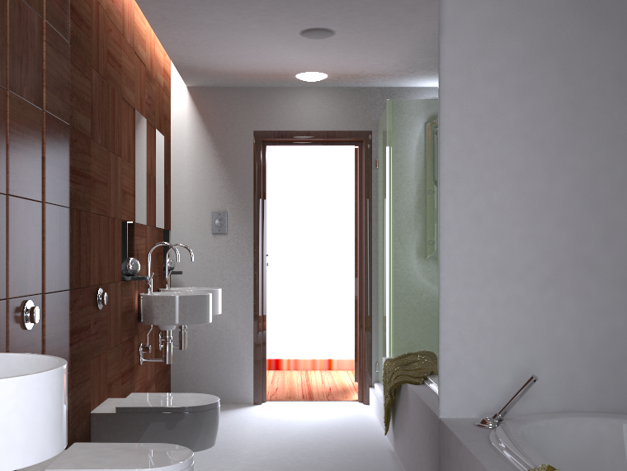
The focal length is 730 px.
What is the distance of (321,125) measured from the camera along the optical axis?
2861mm

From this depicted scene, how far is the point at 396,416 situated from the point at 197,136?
133cm

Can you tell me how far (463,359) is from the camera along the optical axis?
288cm

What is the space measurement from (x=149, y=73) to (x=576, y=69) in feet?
5.47

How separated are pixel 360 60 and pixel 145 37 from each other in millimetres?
839

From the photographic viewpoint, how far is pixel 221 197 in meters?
2.84

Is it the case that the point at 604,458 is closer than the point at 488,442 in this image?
No

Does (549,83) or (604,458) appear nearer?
(604,458)

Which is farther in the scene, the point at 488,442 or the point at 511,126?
the point at 511,126

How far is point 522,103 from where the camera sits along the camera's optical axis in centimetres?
291

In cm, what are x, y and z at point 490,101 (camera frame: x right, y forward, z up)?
(69, 291, 52)

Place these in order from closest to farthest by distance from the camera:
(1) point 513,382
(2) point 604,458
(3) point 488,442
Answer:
(3) point 488,442 < (2) point 604,458 < (1) point 513,382

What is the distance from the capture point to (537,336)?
9.48ft

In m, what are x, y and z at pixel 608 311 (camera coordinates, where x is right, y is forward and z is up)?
(1.15, 2.90, -0.30)

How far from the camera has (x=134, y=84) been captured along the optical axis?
9.32ft

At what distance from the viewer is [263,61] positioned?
286 centimetres

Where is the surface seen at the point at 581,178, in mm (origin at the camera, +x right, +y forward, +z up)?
(1048, 2913, 224)

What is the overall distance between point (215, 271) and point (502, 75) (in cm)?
136

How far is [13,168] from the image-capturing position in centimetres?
225

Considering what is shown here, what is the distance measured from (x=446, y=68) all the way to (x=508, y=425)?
4.50 ft

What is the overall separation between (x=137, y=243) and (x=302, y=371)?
32.0 inches

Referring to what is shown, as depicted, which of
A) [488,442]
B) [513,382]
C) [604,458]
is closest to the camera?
[488,442]

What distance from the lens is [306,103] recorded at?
2861 millimetres
